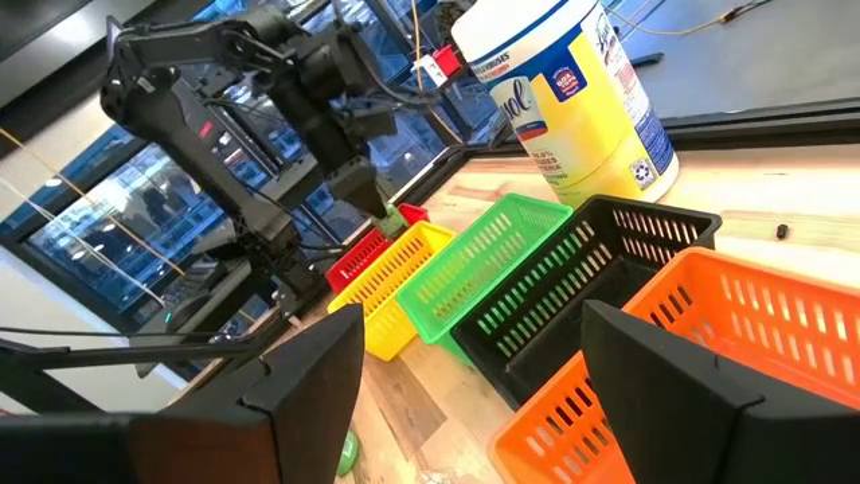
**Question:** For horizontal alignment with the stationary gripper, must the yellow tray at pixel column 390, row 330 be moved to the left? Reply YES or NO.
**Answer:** NO

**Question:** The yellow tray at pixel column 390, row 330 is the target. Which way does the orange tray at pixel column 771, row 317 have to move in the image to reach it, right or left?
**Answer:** left

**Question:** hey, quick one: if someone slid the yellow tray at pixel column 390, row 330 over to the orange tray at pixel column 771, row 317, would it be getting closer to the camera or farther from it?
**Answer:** closer

